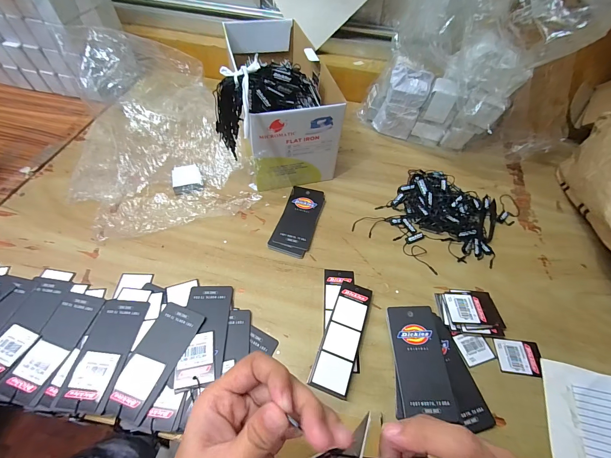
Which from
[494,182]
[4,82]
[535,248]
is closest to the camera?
[535,248]

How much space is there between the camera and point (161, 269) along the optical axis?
0.364 m

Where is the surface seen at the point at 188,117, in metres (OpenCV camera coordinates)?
(-0.171, -0.163, 0.424)

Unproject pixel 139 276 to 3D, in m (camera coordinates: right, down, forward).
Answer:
(-0.204, 0.059, 0.357)

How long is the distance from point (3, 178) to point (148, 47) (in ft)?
1.002

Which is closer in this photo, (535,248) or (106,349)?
(106,349)

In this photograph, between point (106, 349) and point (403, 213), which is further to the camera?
point (403, 213)

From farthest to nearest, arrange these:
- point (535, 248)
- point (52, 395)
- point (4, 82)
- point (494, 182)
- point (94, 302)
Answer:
point (4, 82), point (494, 182), point (535, 248), point (94, 302), point (52, 395)

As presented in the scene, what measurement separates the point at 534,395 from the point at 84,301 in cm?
50.0

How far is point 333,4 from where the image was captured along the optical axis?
0.524m

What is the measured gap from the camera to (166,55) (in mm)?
509

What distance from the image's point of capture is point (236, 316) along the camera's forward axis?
331 millimetres

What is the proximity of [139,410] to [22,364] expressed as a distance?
132mm

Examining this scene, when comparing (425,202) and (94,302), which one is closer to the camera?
(94,302)

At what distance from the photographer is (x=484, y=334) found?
1.105 ft

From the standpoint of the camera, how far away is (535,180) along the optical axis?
1.647 feet

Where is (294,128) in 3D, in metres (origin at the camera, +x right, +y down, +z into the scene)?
(-0.015, -0.130, 0.373)

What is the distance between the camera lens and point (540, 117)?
42.5 centimetres

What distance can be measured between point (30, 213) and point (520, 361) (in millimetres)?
643

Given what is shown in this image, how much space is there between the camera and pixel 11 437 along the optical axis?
37.02 inches

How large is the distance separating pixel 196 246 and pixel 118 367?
15.5 centimetres

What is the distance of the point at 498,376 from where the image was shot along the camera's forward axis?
31.3cm

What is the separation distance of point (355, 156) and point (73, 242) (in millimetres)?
436
